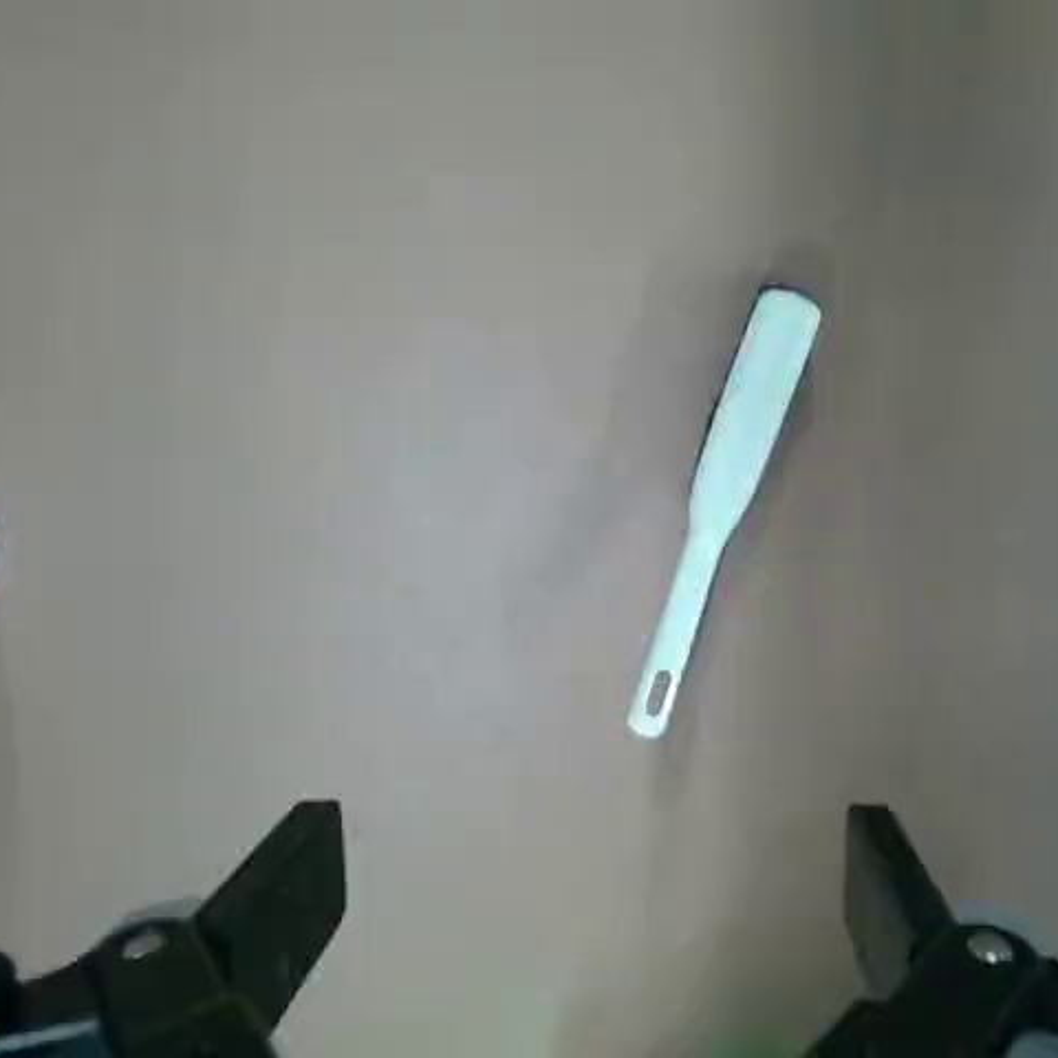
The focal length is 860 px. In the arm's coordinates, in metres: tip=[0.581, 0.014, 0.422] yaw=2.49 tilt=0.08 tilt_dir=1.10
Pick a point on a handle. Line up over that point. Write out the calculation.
Handle: at (653, 704)
Going straight down, the gripper lands at: (633, 488)
Gap right in the image ≈ 0.011 m
Gap up in the image ≈ -0.120 m
Image right, in the arm's axes = (cos(yaw), sin(yaw)) = (cos(2.49), sin(2.49)) = (-0.795, 0.606)
Image up, in the arm's axes = (-sin(yaw), cos(yaw)) = (-0.606, -0.795)
Move = gap right · image right + gap up · image up = 0.011 · (-0.795, 0.606) + (-0.120) · (-0.606, -0.795) = (0.064, 0.102) m
Target = tip + move = (0.581, 0.014) + (0.064, 0.102) = (0.645, 0.116) m
Distance to move = √(0.064² + 0.102²) = 0.120 m
Already lined up (within 0.02 m)? 0.120 ≥ 0.02, so no
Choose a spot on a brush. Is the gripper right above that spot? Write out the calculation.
Brush: at (781, 329)
Going straight down, the gripper lands at: (633, 488)
Gap right in the image ≈ 0.088 m
Gap up in the image ≈ 0.100 m
Image right, in the arm's axes = (cos(yaw), sin(yaw)) = (cos(2.49), sin(2.49)) = (-0.795, 0.606)
Image up, in the arm's axes = (-sin(yaw), cos(yaw)) = (-0.606, -0.795)
Move = gap right · image right + gap up · image up = 0.088 · (-0.795, 0.606) + 0.100 · (-0.606, -0.795) = (-0.131, -0.026) m
Target = tip + move = (0.581, 0.014) + (-0.131, -0.026) = (0.450, -0.012) m
Distance to move = √((-0.131)² + (-0.026)²) = 0.134 m
Lined up (within 0.02 m)? 0.134 ≥ 0.02, so no
